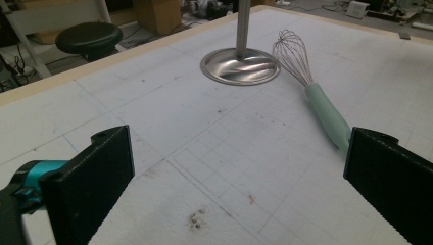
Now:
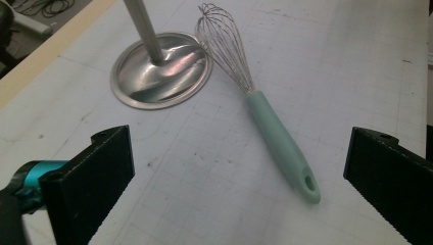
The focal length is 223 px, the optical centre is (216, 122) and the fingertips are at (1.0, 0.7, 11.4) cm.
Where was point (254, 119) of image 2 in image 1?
[309, 104]
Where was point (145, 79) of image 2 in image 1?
[227, 67]
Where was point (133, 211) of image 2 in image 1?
[200, 133]
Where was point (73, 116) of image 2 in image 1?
[168, 75]
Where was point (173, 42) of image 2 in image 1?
[252, 53]
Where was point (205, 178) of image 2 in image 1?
[262, 128]
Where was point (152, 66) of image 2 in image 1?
[234, 61]
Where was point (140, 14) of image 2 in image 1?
[243, 27]
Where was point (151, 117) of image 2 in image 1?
[226, 88]
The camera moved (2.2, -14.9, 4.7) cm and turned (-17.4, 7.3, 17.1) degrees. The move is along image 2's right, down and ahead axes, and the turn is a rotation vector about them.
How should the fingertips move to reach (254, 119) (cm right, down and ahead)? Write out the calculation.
In image 1: (309, 104)
Lens distortion: small
Without the rotation = (309, 104) rotated by (17.4, -7.3, -17.1) degrees = (264, 11)
Disparity in y = 11 - 119 = -108 px
Pixels from centre = 11 - 122 = -111 px
Depth = (focal length × move down - pixels from centre × move ahead) / disparity = (223 × (-14.9) - (-111) × 4.7) / (-108) = (-3322.7 - (-521.7)) / (-108) = -2801 / (-108) = 25.9 cm
Right of the camera = (x - centre x) × depth / focal length = (254 - 216) × 25.9 / 223 = 4.4 cm
Down from the camera = (y - centre y) × depth / focal length = (119 - 122) × 25.9 / 223 = -0.3 cm
From the fingertips = (right, down, depth) - fingertips = (4.4, -0.3, 25.9) - (1.0, 0.7, 11.4) = (3.4, -1.0, 14.5) cm
Between the fingers? no
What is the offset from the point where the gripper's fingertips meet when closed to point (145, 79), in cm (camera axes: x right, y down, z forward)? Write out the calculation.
In image 1: (227, 67)
Lens distortion: small
Without the rotation = (227, 67) rotated by (17.4, -7.3, -17.1) degrees = (168, -9)
Disparity in y = -9 - 79 = -88 px
Pixels from centre = -9 - 122 = -131 px
Depth = (focal length × move down - pixels from centre × move ahead) / disparity = (223 × (-14.9) - (-131) × 4.7) / (-88) = (-3322.7 - (-615.7)) / (-88) = -2707 / (-88) = 30.8 cm
Right of the camera = (x - centre x) × depth / focal length = (145 - 216) × 30.8 / 223 = -9.8 cm
Down from the camera = (y - centre y) × depth / focal length = (79 - 122) × 30.8 / 223 = -5.9 cm
From the fingertips = (right, down, depth) - fingertips = (-9.8, -5.9, 30.8) - (1.0, 0.7, 11.4) = (-10.8, -6.6, 19.4) cm
Between the fingers? no
